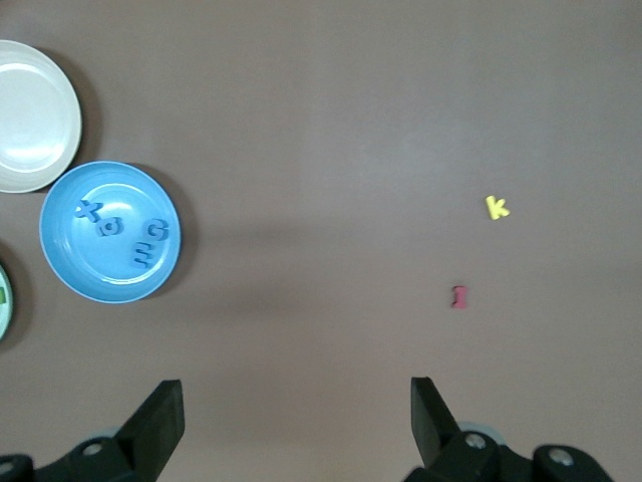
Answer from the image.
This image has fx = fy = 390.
- Camera distance of the blue plate @ (76,262) (cm)?
- 55.9 cm
- From where this photo was taken, how far away is pixel (205,266) (cm)?
- 56.2 cm
- Determine the distance from pixel (603,203) to the blue plate @ (76,262). Report lengths in cm.
- 75.0 cm
